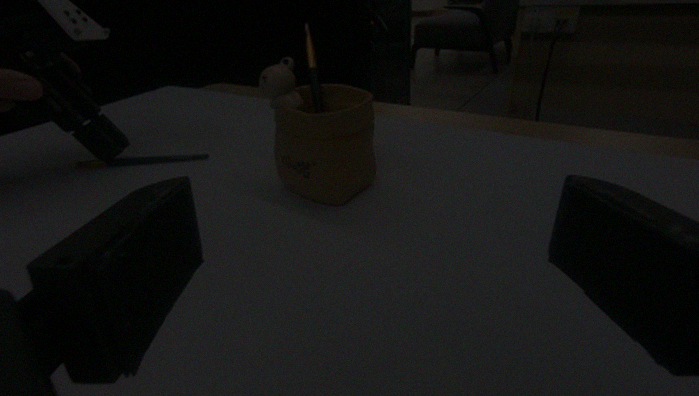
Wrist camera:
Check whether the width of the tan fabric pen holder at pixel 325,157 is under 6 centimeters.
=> No
